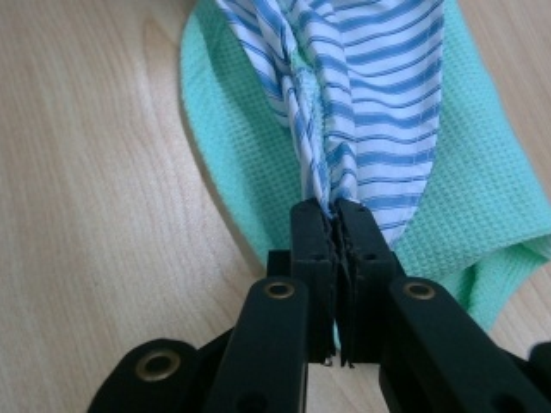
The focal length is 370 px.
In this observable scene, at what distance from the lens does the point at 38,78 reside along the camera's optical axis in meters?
0.121

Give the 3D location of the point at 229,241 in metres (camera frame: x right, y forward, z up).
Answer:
(-0.015, 0.125, -0.012)

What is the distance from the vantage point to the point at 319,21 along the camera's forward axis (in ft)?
0.365

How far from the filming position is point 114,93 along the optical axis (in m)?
0.127

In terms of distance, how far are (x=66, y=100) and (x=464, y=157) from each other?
0.139 m

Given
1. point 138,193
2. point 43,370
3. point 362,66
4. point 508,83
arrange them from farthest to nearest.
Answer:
point 508,83
point 362,66
point 138,193
point 43,370

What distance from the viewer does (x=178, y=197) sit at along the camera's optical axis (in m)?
0.124

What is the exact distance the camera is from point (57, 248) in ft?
0.356

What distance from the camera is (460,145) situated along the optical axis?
0.138m

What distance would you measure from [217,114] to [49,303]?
0.243 ft

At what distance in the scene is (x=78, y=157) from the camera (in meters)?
0.118

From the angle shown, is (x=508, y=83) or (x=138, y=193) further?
(x=508, y=83)

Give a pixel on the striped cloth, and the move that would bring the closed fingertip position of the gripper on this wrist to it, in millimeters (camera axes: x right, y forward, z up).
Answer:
(371,85), offset (21, 28, 54)

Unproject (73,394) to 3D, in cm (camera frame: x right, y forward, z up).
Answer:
(-5.3, 10.0, -4.9)

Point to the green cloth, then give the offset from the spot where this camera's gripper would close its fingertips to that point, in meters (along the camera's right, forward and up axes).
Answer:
[474,207], offset (0.059, 0.024, 0.008)

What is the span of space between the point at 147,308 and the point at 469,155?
12.5cm

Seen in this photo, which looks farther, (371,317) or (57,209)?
(57,209)

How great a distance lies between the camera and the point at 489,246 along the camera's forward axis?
12.9 cm

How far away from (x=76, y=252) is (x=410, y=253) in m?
0.099
